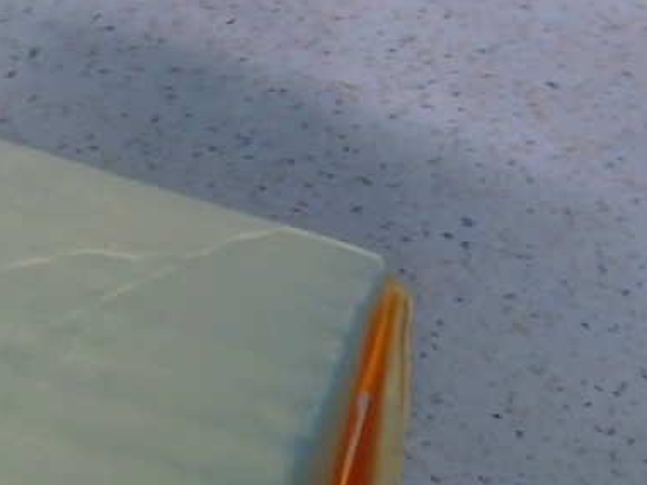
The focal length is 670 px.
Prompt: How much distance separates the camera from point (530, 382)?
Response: 8.3 in

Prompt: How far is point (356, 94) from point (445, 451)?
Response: 5.2 in

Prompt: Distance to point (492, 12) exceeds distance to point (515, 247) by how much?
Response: 1.7 in

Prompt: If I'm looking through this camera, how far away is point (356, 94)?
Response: 9.9 in

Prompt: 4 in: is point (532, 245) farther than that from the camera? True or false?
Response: true

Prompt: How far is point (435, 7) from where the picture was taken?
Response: 10.7 in

